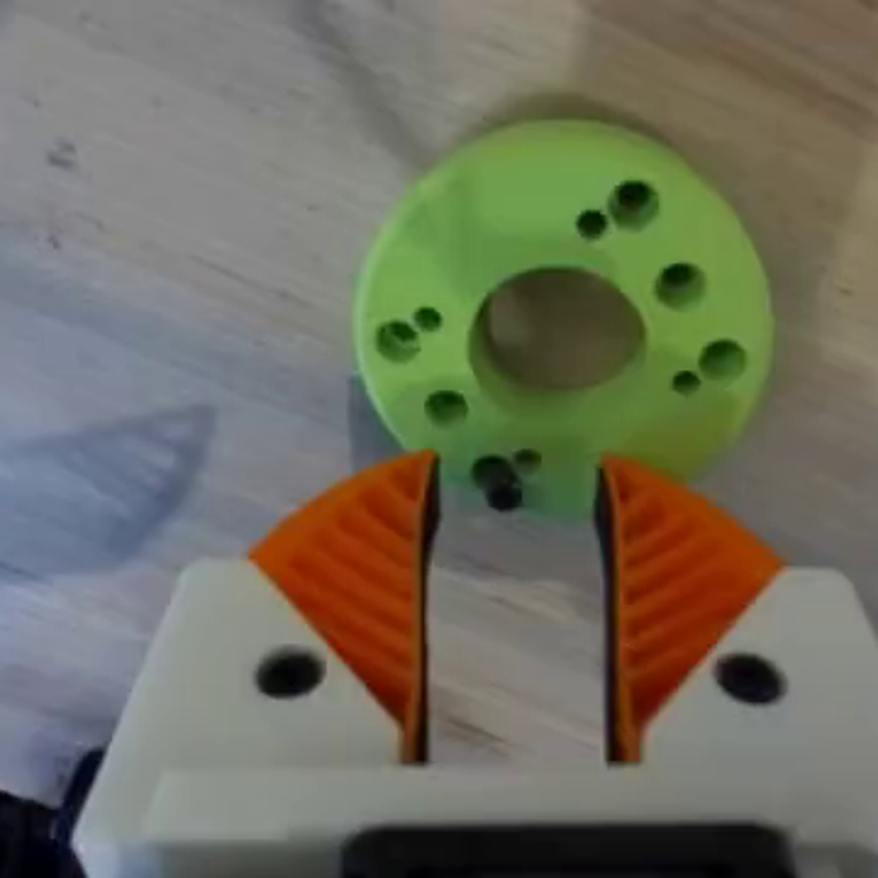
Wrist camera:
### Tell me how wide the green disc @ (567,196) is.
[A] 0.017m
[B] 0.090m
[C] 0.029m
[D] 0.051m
B

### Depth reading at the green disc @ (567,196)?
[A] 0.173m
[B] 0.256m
A

